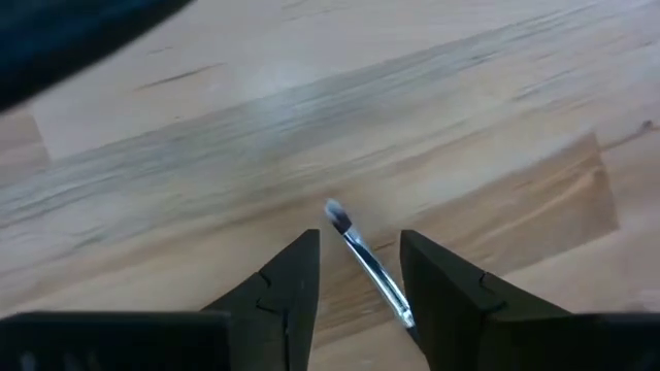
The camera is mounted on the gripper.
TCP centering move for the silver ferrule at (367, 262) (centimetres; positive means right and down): (0, 1)
